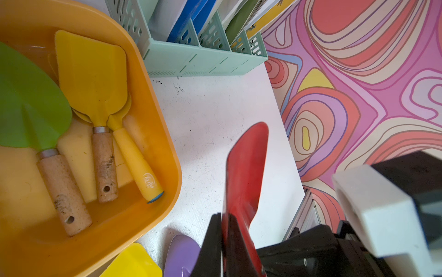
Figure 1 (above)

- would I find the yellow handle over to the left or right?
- Left
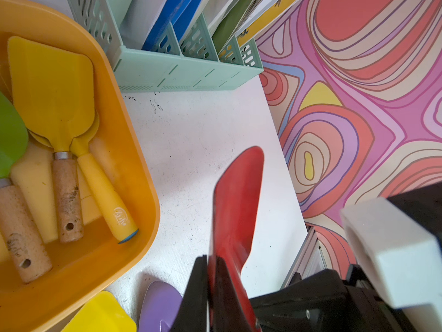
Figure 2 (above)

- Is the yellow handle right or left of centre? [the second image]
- Left
